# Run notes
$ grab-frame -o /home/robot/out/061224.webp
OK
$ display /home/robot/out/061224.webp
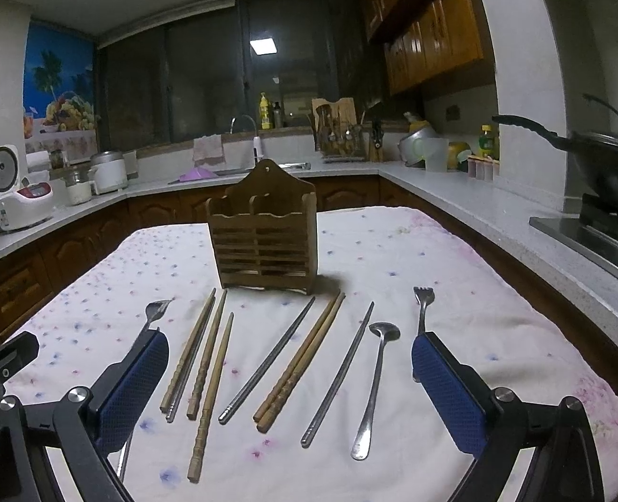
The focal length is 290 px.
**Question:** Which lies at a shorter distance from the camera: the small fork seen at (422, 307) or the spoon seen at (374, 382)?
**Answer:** Of the small fork seen at (422, 307) and the spoon seen at (374, 382), nearest the camera position is the spoon.

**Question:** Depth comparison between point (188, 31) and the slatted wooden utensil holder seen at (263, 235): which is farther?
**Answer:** In this photo, of point (188, 31) and the slatted wooden utensil holder seen at (263, 235), the more distant one is point (188, 31).

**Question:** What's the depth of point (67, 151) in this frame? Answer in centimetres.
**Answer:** Point (67, 151) lies at roughly 154.0 centimeters from the camera.

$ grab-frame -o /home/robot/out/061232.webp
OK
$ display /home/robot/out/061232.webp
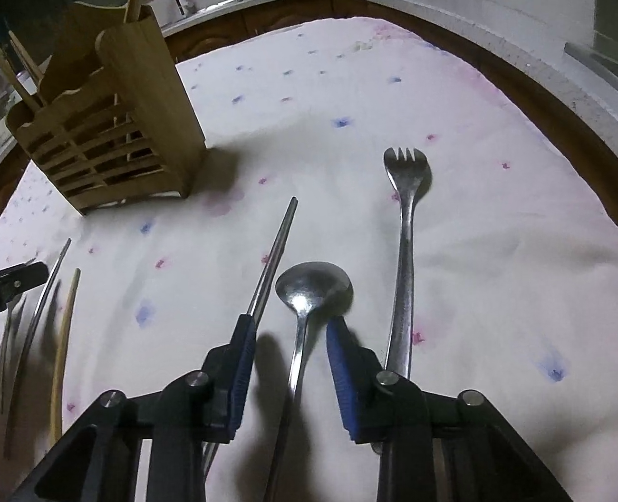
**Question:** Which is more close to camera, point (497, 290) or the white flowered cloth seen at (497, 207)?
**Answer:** The nearer to the camera, of point (497, 290) and the white flowered cloth seen at (497, 207), is point (497, 290).

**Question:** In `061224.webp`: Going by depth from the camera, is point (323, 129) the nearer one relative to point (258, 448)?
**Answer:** no

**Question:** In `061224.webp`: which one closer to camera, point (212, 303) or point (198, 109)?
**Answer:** Of point (212, 303) and point (198, 109), the shallower in depth is point (212, 303).

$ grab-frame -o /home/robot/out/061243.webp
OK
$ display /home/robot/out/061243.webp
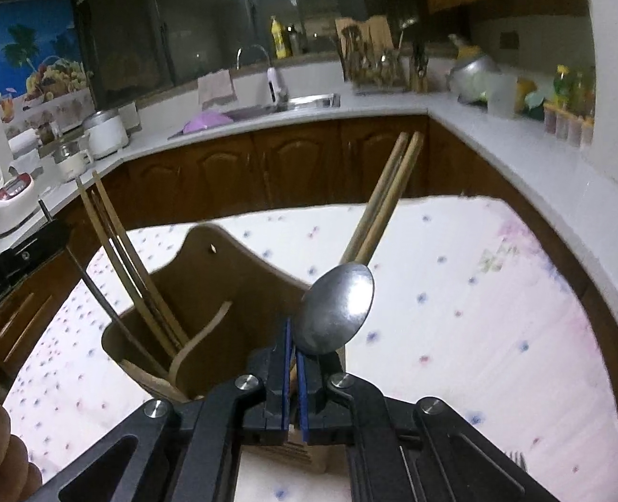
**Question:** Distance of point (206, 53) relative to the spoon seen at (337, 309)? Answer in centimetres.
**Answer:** In the real scene, the spoon seen at (337, 309) and point (206, 53) are separated by 199.1 centimeters, point to point.

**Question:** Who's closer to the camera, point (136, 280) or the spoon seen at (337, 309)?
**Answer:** Looking at point (136, 280) and the spoon seen at (337, 309), what sits nearer the lens is the spoon seen at (337, 309).

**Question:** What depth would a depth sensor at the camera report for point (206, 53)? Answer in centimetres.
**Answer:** The depth of point (206, 53) is 147.4 centimeters.

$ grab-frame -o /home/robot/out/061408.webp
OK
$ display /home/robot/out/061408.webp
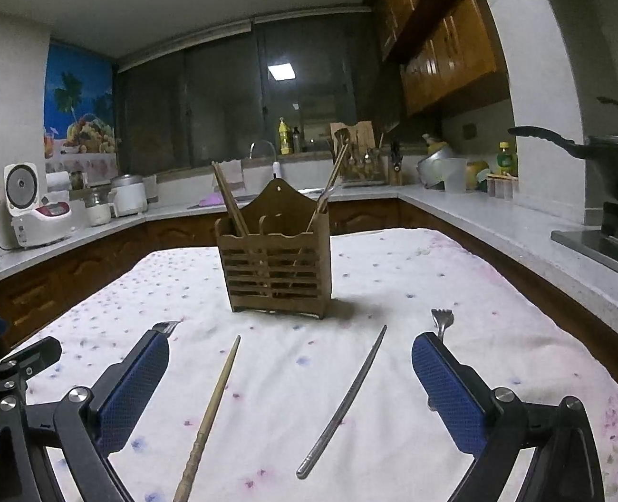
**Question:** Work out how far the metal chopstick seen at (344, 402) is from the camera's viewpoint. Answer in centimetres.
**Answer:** The metal chopstick seen at (344, 402) has a depth from the camera of 23.1 centimeters.

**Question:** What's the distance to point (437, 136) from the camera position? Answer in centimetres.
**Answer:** Point (437, 136) sits 190.4 centimeters from the camera.

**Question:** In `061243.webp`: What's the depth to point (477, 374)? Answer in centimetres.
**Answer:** Point (477, 374) has a depth from the camera of 22.8 centimeters.

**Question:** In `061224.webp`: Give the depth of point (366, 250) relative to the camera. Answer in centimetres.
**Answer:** Point (366, 250) sits 54.4 centimeters from the camera.

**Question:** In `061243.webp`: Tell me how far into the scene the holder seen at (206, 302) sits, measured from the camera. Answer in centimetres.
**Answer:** The range from the camera to the holder seen at (206, 302) is 18.4 centimeters.

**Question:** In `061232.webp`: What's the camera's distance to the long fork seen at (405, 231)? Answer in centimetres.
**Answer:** The long fork seen at (405, 231) sits 15.2 centimeters from the camera.

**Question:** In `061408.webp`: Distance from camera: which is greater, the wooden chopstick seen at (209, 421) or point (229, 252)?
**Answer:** When the wooden chopstick seen at (209, 421) and point (229, 252) are compared by camera distance, the farther is point (229, 252).

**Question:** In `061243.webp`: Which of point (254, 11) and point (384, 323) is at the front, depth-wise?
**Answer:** When point (254, 11) and point (384, 323) are compared by distance to the camera, the closer is point (384, 323).

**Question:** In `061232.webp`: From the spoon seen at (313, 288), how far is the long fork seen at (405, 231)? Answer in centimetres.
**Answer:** The estimated distance from the long fork seen at (405, 231) to the spoon seen at (313, 288) is 5.8 centimeters.

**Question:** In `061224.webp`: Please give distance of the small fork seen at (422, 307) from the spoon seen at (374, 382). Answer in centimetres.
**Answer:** Between the small fork seen at (422, 307) and the spoon seen at (374, 382), the distance is 14.4 centimeters.

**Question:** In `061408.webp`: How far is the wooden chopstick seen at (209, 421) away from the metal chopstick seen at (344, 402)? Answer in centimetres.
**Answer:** The wooden chopstick seen at (209, 421) and the metal chopstick seen at (344, 402) are 11.9 centimeters apart.

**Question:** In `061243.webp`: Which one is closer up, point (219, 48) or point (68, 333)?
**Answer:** Of point (68, 333) and point (219, 48), the one nearer the lens is point (68, 333).

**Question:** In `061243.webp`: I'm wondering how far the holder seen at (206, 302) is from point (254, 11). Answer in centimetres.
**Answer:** Straight-line distance, point (254, 11) to the holder seen at (206, 302): 186.7 centimeters.

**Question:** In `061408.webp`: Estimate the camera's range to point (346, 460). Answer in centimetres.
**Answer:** The range from the camera to point (346, 460) is 16.9 centimeters.

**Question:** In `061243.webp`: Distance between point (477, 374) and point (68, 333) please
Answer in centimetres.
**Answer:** distance from point (477, 374) to point (68, 333) is roughly 54.8 centimeters

